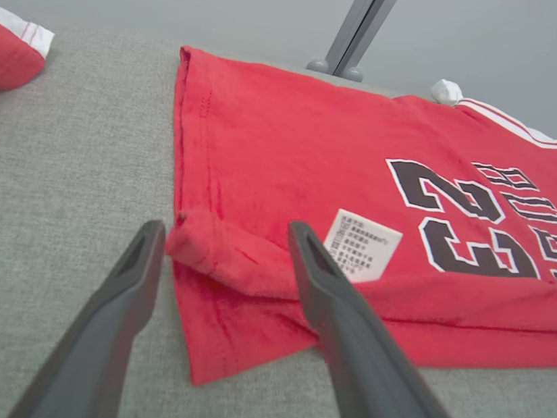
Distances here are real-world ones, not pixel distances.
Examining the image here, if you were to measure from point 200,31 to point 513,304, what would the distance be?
1.802 ft

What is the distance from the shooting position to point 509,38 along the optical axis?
0.59 metres

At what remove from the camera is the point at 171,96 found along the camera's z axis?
0.715 ft

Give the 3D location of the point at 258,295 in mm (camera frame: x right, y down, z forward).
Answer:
(-9, 37, 143)

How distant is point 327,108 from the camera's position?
266 millimetres

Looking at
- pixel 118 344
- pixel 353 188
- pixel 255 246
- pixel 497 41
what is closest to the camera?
pixel 118 344

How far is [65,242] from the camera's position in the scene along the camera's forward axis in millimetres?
133

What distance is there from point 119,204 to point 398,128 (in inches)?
8.74

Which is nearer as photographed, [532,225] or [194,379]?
[194,379]

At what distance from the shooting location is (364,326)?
72 millimetres

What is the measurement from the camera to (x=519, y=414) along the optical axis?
0.16 metres

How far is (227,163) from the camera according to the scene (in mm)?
189

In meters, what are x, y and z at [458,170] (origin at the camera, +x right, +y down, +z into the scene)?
(0.133, -0.029, 0.264)

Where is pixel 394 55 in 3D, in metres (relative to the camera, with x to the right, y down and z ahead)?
(0.202, -0.271, 0.605)

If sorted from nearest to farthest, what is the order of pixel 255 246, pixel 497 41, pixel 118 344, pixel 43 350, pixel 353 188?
pixel 118 344, pixel 43 350, pixel 255 246, pixel 353 188, pixel 497 41

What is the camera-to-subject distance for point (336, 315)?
0.246 ft

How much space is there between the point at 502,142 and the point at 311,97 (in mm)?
189

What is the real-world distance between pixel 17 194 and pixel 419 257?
20.9 centimetres

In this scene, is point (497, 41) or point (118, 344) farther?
point (497, 41)

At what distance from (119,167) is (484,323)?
20.4 cm

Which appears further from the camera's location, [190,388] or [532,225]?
[532,225]

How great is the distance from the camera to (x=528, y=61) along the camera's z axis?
62.8 centimetres

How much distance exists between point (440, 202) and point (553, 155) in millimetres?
205
